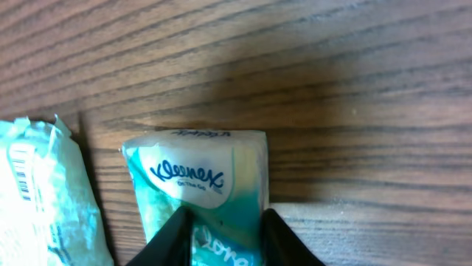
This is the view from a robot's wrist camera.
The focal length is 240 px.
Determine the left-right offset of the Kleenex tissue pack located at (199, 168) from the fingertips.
0.011 meters to the left
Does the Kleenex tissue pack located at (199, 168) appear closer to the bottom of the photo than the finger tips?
no
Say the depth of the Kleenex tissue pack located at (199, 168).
0.079 meters
